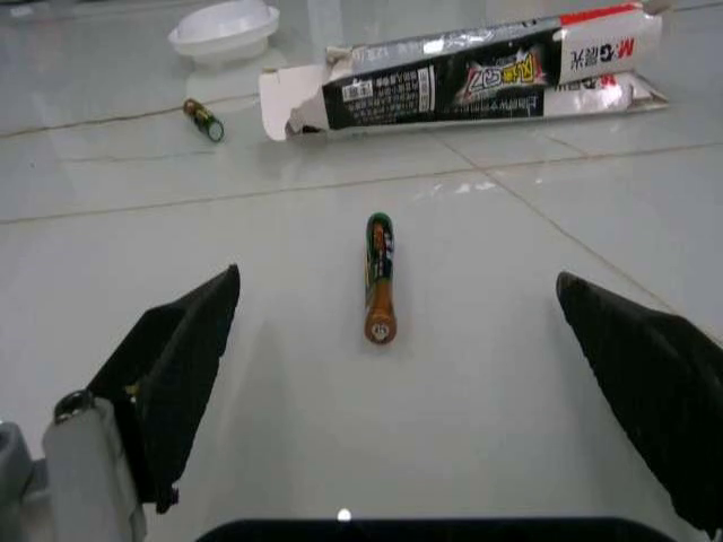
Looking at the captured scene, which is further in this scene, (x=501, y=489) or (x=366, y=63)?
(x=366, y=63)

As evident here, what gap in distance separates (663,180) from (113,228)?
0.828 feet

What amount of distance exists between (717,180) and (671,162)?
16 mm

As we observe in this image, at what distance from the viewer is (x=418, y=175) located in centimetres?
17.5

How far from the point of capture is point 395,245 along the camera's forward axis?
14.8 centimetres

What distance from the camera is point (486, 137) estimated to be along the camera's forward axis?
188 mm

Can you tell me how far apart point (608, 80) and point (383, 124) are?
0.11 metres

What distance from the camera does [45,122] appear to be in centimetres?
27.8

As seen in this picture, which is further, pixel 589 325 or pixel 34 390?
pixel 34 390

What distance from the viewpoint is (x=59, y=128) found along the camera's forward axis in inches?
10.59

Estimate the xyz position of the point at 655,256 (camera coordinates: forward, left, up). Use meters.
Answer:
(0.128, -0.105, 0.005)

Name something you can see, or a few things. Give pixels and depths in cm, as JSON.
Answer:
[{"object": "battery", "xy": [381, 278], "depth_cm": 12.4}]

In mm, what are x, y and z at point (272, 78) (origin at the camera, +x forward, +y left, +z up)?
(187, 44, 75)

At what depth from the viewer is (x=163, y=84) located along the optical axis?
0.978 feet

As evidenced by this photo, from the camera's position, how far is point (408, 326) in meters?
0.12

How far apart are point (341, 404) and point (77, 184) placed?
8.02 inches

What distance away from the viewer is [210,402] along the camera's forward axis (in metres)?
0.12
